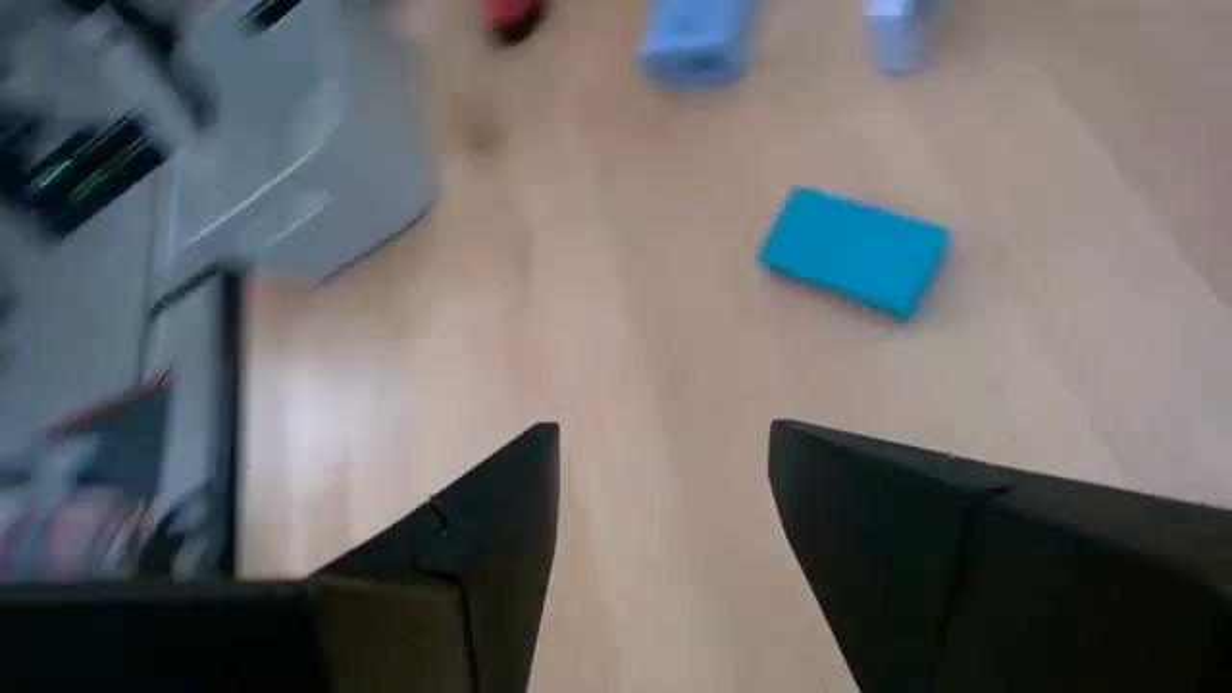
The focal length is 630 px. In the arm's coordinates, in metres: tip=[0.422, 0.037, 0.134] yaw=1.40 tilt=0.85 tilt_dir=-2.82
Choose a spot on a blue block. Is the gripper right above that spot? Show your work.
Blue block: at (861, 251)
Going straight down, the gripper lands at: (831, 518)
Offset right in the image ≈ 0.025 m
Offset up in the image ≈ 0.095 m
Image right, in the arm's axes = (cos(yaw), sin(yaw)) = (cos(1.40), sin(1.40)) = (0.170, 0.985)
Image up, in the arm's axes = (-sin(yaw), cos(yaw)) = (-0.985, 0.170)
Move = offset right × image right + offset up × image up = 0.025 × (0.170, 0.985) + 0.095 × (-0.985, 0.170) = (-0.089, 0.041) m
Target = tip + move = (0.422, 0.037) + (-0.089, 0.041) = (0.333, 0.078) m
Length of the move = √((-0.089)² + 0.041²) = 0.098 m
Lined up (within 0.02 m)? 0.098 ≥ 0.02, so no
